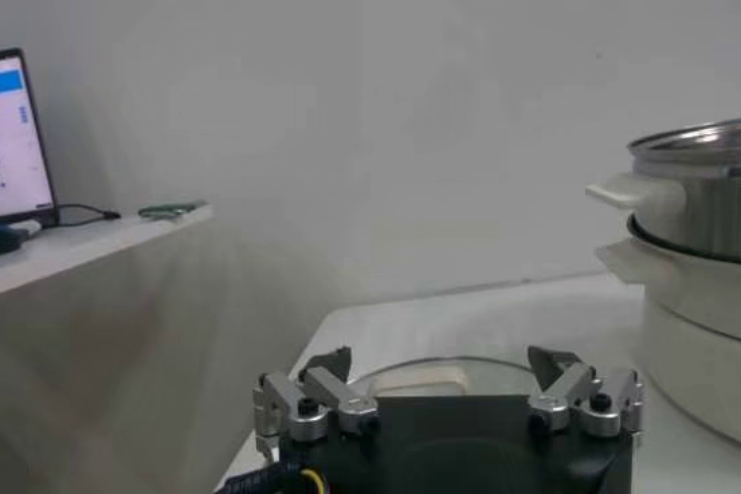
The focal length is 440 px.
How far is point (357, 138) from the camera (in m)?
0.678
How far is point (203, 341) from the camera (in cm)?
80.6
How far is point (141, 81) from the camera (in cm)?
68.5
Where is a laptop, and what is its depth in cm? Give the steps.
Location: (14, 136)
Edges: (20, 50), (20, 214)
Span in pixels = 214 − 50 = 164 px
Actual span ≈ 24.3 cm
Depth = focal length × actual span ÷ span in pixels = 440 × 24.3 ÷ 164 = 65.2 cm
